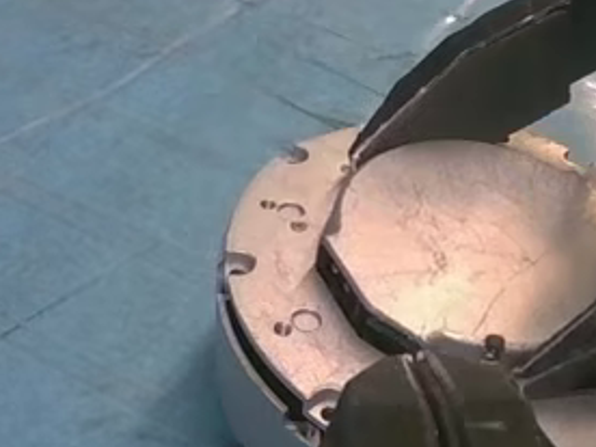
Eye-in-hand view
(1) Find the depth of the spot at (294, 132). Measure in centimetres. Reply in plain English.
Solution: It's roughly 25.0 cm from the lens.
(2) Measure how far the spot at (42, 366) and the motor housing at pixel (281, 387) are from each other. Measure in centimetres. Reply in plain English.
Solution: Looks like 6.8 cm.
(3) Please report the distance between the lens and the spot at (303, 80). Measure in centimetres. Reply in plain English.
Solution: 27.1 cm from the camera.
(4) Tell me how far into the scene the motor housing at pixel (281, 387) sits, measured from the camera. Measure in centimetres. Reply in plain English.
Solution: I'd estimate 13.7 cm.
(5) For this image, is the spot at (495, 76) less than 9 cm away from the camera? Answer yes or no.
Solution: no
